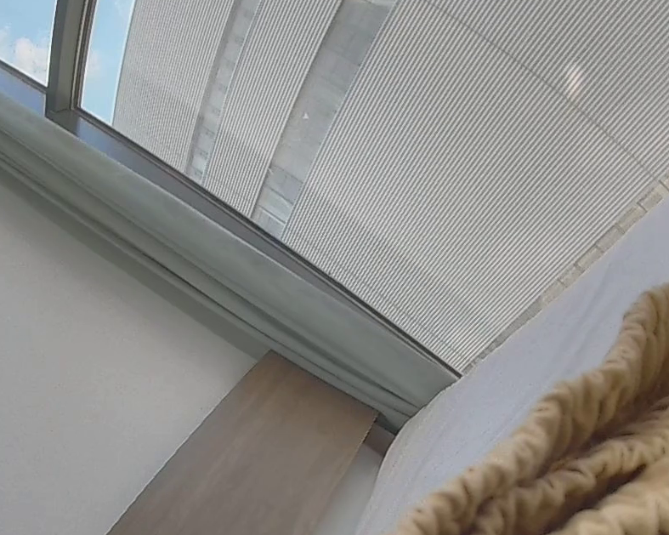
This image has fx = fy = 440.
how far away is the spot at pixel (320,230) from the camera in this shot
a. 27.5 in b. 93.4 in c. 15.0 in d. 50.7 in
d
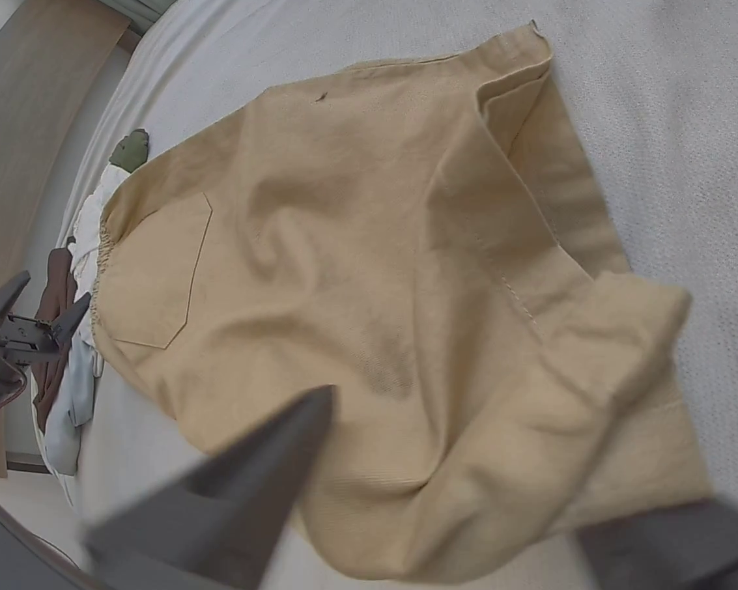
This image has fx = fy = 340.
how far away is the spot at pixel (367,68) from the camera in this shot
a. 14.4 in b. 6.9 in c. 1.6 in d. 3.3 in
b
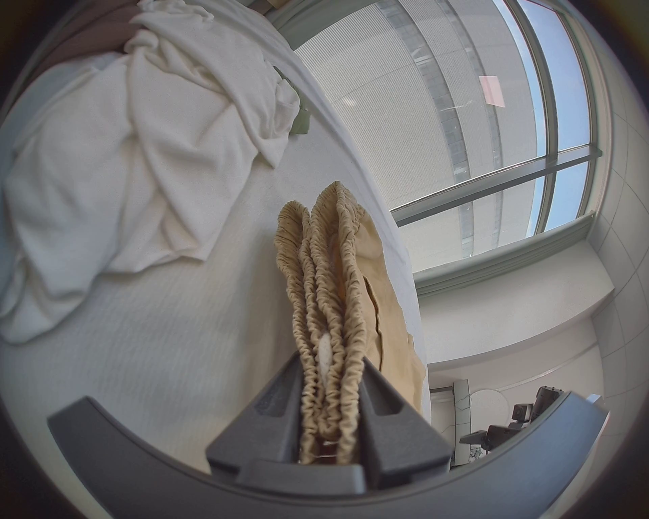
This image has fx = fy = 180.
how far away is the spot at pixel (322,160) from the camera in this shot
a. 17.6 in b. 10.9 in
b
